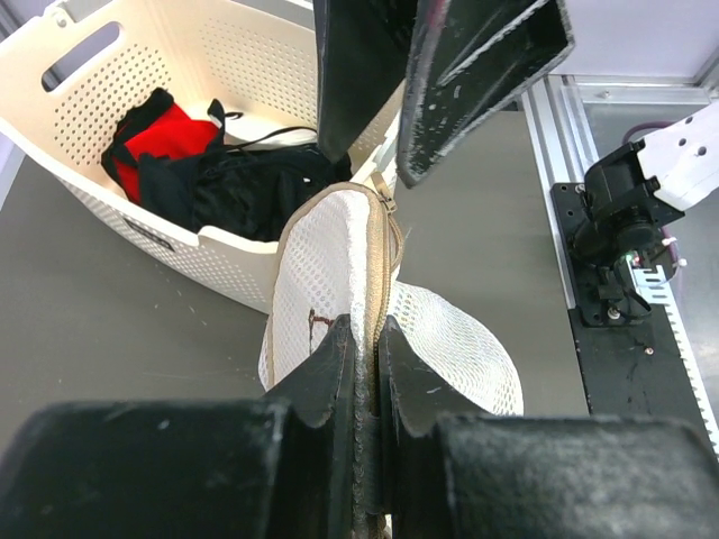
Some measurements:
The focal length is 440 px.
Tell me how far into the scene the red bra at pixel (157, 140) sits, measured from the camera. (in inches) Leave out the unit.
20.5
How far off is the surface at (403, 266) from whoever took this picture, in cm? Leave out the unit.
53.0
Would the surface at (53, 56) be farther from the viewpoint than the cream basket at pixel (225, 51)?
no
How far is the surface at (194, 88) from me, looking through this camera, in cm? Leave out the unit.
60.3
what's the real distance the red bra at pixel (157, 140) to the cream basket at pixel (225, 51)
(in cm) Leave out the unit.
14.2
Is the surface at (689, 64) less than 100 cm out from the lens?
yes
